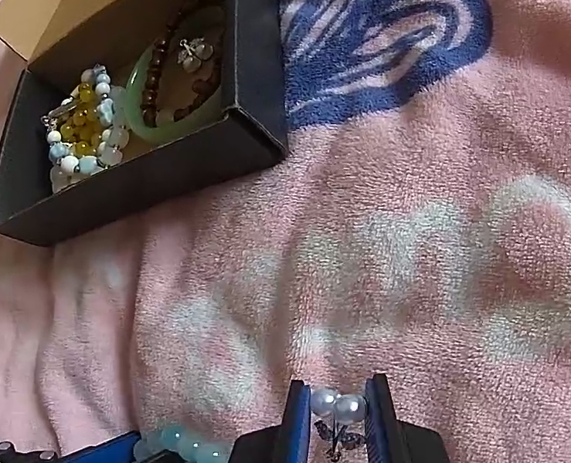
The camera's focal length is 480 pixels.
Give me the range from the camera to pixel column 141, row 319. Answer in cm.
19.0 cm
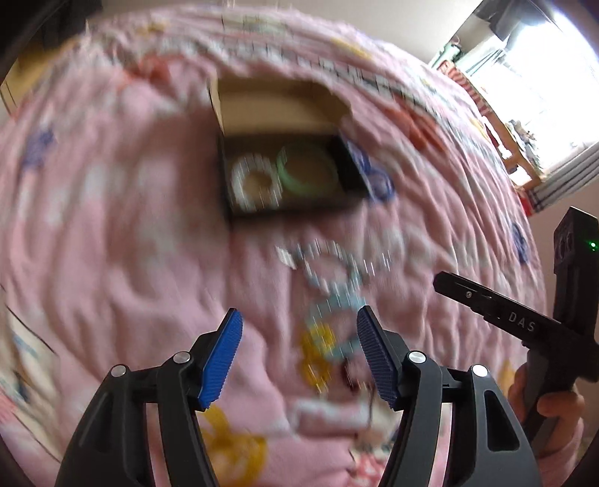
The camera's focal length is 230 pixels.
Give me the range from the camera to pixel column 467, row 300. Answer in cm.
14.2 cm
